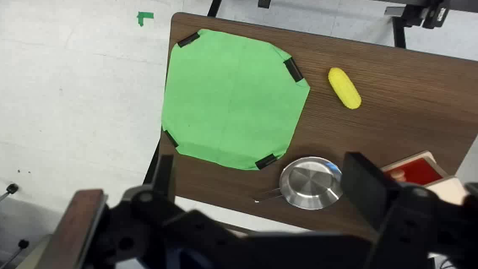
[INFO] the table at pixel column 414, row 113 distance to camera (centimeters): 59.2
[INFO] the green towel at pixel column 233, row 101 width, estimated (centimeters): 29.5
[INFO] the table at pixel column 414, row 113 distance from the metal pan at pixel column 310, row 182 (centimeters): 24.1
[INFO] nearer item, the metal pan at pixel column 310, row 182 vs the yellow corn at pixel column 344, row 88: yellow corn
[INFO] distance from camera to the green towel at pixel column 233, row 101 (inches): 26.0
